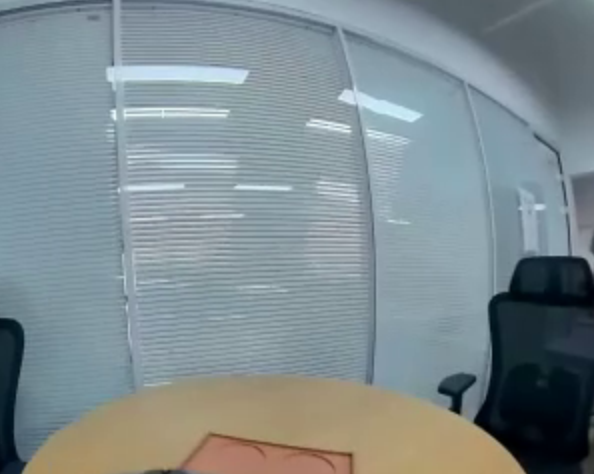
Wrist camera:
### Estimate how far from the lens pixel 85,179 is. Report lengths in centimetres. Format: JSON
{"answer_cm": 95.2}

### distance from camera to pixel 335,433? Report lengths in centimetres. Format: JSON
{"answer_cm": 61.1}

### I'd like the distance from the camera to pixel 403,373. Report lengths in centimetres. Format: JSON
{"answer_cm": 156.5}

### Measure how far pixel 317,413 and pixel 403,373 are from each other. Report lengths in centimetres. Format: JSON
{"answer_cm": 101.7}

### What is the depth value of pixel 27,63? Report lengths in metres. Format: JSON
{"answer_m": 0.903}

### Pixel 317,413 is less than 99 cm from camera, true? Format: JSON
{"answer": true}

